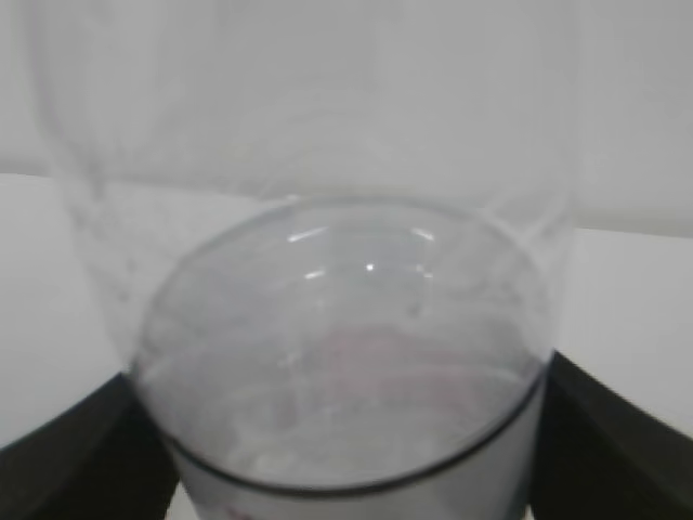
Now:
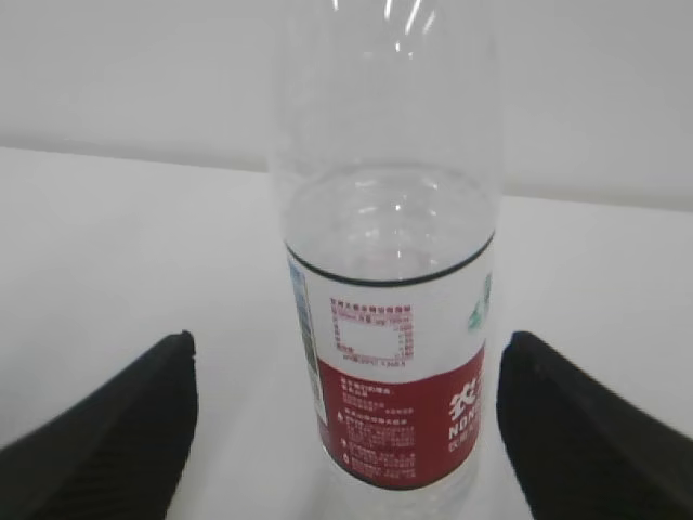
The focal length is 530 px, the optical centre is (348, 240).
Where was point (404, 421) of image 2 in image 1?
out of view
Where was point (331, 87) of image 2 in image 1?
[310, 95]
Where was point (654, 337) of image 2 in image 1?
out of view
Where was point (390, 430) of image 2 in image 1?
out of view
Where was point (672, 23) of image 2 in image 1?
out of view
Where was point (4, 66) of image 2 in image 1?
out of view
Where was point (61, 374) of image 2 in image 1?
out of view
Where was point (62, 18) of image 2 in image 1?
out of view
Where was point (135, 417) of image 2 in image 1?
on the gripper
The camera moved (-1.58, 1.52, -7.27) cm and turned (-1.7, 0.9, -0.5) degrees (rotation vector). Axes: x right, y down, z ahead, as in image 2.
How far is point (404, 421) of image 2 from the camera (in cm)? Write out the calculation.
In image 1: out of view, so can't triangulate
Depth ≈ 16.2 cm
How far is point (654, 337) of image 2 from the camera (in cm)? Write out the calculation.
In image 1: out of view, so can't triangulate
Depth ≈ 27.8 cm
